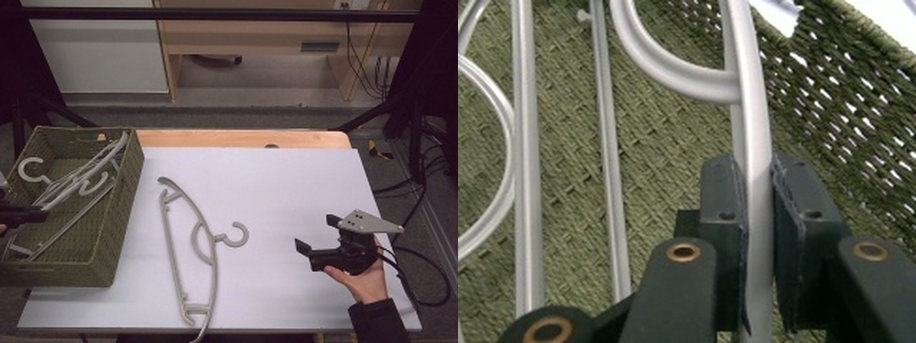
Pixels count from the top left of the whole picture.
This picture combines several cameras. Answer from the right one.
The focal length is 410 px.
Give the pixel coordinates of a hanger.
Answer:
(746, 109)

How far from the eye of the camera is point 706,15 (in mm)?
271

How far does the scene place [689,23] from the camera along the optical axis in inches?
11.63

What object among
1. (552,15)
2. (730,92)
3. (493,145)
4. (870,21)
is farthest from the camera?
(552,15)

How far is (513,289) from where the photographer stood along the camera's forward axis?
0.236 meters

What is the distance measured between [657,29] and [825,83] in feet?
0.474

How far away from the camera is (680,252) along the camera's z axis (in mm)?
74

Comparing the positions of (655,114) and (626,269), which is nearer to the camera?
(626,269)

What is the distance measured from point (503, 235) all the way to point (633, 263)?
0.079 meters

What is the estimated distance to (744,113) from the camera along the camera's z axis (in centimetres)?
9.9

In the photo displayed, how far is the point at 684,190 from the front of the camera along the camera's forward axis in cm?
25.8

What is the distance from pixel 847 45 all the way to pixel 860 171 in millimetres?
87

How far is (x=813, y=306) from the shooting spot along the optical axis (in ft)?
0.253

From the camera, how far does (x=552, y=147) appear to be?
0.268m

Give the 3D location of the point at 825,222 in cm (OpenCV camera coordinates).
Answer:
(2.6, 0.9, 7.5)

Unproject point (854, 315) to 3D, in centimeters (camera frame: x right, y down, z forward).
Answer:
(2.7, 2.3, 6.3)

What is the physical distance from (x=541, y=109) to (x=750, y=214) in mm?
222

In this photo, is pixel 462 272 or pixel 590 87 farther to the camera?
pixel 590 87
